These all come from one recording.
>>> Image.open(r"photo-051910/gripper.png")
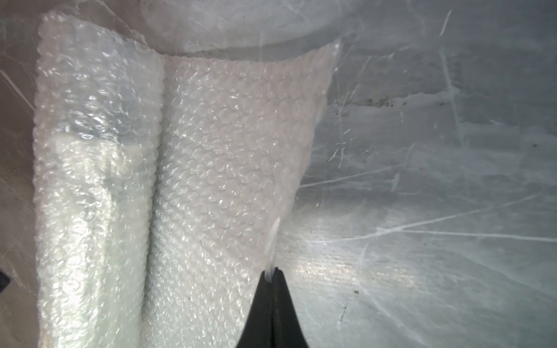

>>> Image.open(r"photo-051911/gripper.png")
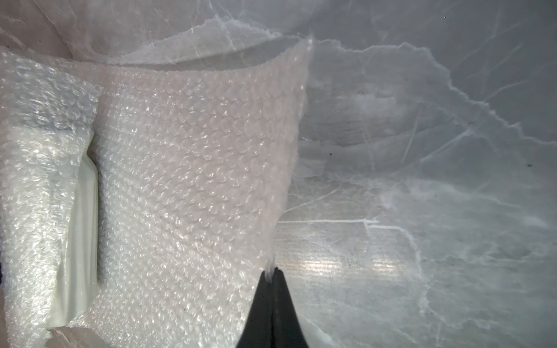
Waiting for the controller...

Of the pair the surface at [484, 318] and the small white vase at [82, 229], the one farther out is the small white vase at [82, 229].
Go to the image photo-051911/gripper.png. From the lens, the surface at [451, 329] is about 13 centimetres away.
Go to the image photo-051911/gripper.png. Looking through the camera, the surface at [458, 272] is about 12 centimetres away.
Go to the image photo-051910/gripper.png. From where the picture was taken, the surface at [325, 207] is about 13 centimetres away.
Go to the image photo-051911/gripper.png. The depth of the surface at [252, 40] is 14 centimetres.
